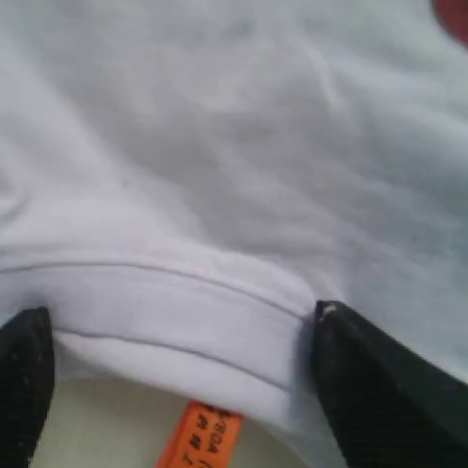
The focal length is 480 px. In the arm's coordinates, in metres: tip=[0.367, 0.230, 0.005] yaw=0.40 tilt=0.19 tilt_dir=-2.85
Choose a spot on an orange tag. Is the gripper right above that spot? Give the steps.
Orange tag: pixel (201, 440)
Where the gripper would land: (181, 340)
Gap right in the image: about 0.006 m
Gap up in the image: about -0.026 m
Image right, in the arm's axes = (cos(yaw), sin(yaw)) = (cos(0.40), sin(0.40)) = (0.921, 0.389)
Image up, in the arm's axes = (-sin(yaw), cos(yaw)) = (-0.389, 0.921)
Move = gap right * image right + gap up * image up = 0.006 * (0.921, 0.389) + (-0.026) * (-0.389, 0.921) = (0.016, -0.022) m
Target = tip + move = (0.367, 0.230) + (0.016, -0.022) = (0.383, 0.208) m
Length of the move = sqrt(0.016^2 + (-0.022)^2) = 0.027 m
Lined up (within 0.02 m)? 0.027 >= 0.02, so no
